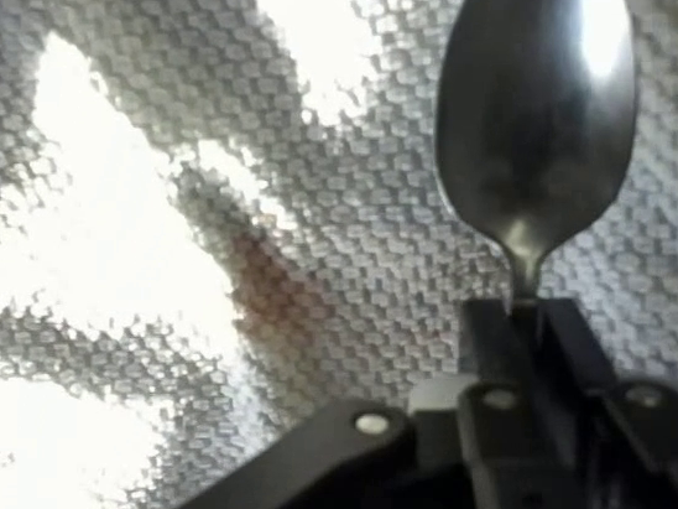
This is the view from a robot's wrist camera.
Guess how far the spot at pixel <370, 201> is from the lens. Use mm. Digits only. 196
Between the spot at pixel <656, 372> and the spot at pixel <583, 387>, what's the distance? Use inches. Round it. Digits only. 3
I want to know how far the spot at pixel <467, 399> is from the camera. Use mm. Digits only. 128
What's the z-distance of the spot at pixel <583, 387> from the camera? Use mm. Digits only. 135
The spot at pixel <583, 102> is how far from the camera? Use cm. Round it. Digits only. 15
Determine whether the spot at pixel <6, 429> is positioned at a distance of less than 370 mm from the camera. yes
